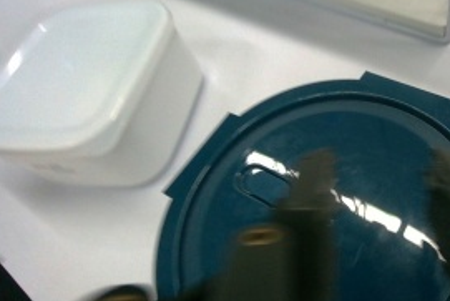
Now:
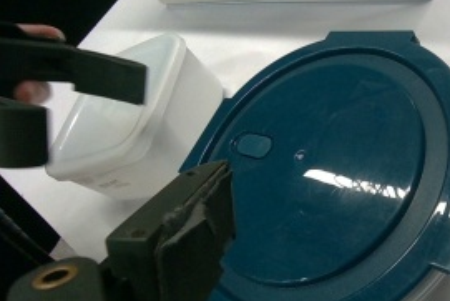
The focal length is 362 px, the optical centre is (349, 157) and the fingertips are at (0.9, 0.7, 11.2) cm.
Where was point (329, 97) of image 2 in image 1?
[363, 154]
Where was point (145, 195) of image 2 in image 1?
[88, 183]
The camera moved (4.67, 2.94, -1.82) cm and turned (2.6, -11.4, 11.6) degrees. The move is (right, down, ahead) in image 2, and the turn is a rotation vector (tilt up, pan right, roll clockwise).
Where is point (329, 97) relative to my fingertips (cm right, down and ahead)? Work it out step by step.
In image 1: (363, 154)
Lens distortion: small
With the camera's turn undone = (363, 154) rotated by (-2.6, 11.4, -11.6) degrees = (437, 160)
Parallax in x = 437 - 329 = 108 px
Pixels from centre = 437 - 349 = 88 px
Depth = (focal length · move right - pixels from centre · move ahead) / parallax = (362 · 4.67 - 88 · (-1.82)) / 108 = (1690.54 - (-160.16)) / 108 = 1850.7 / 108 = 17.1 cm
Right of the camera = (x - centre x) · depth / focal length = (329 - 349) · 17.1 / 362 = -0.9 cm
Down from the camera = (y - centre y) · depth / focal length = (97 - 157) · 17.1 / 362 = -2.8 cm
Offset = (right, down, depth) - fingertips = (-0.9, -2.8, 17.1) - (0.9, 0.7, 11.2) = (-1.8, -3.5, 5.9) cm
If I closed now, would that point be between the fingertips? no
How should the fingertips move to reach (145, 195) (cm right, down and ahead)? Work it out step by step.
In image 1: (88, 183)
Lens distortion: small
With the camera's turn undone = (88, 183) rotated by (-2.6, 11.4, -11.6) degrees = (194, 236)
Parallax in x = 194 - 145 = 49 px
Pixels from centre = 194 - 349 = -155 px
Depth = (focal length · move right - pixels from centre · move ahead) / parallax = (362 · 4.67 - (-155) · (-1.82)) / 49 = (1690.54 - 282.1) / 49 = 1408.44 / 49 = 28.7 cm
Right of the camera ≈ -16.3 cm
Down from the camera ≈ 3.0 cm
Offset = (right, down, depth) - fingertips = (-16.3, 3.0, 28.7) - (0.9, 0.7, 11.2) = (-17.2, 2.3, 17.5) cm
If I closed now, would that point be between the fingertips? no
